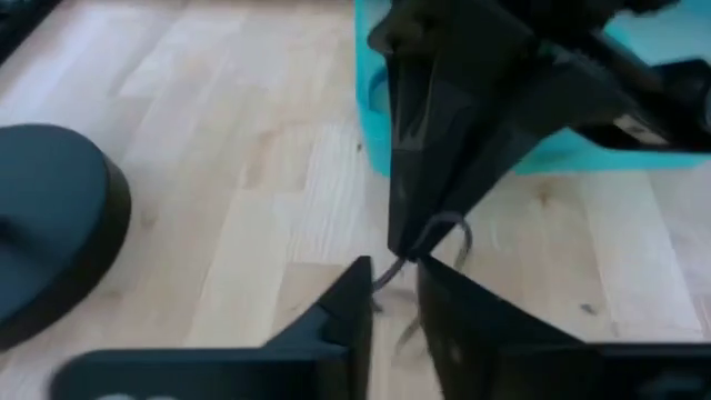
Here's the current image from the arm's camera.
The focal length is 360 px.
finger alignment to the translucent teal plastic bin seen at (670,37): Right 23.7 cm and up 8.3 cm
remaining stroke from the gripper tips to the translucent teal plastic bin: 21.7 cm
